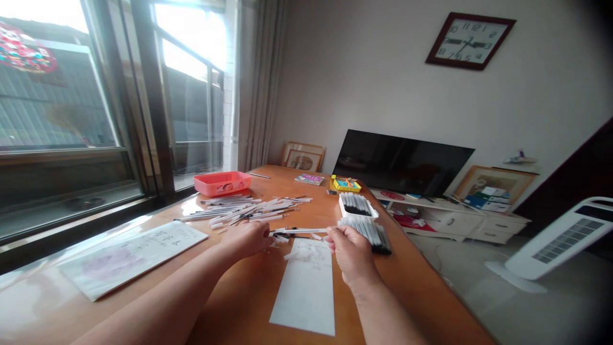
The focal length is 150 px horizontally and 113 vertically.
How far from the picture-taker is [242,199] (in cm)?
60.3

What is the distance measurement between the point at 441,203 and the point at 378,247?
188.0 cm

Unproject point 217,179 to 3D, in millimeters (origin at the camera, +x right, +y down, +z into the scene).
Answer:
(-423, 13, 716)

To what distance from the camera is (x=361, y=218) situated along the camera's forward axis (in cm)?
52.9

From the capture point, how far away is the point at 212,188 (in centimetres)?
58.3

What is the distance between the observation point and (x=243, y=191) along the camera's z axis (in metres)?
0.692

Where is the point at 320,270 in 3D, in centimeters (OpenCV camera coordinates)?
(2.7, 27.6, 34.1)

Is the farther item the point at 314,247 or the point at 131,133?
the point at 131,133

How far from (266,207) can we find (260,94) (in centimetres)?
107.9

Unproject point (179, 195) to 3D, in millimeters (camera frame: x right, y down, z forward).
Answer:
(-828, 158, 985)

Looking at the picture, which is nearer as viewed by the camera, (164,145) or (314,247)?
(314,247)

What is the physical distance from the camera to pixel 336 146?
65.26 inches

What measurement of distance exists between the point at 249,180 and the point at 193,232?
0.350m

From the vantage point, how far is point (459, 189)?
2.003 metres

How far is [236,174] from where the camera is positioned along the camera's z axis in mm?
763

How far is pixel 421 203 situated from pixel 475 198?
1023mm

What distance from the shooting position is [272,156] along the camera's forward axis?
1.746m

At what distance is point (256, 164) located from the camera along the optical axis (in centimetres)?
141.9

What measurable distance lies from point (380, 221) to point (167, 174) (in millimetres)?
1151

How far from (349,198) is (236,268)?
49.5 cm
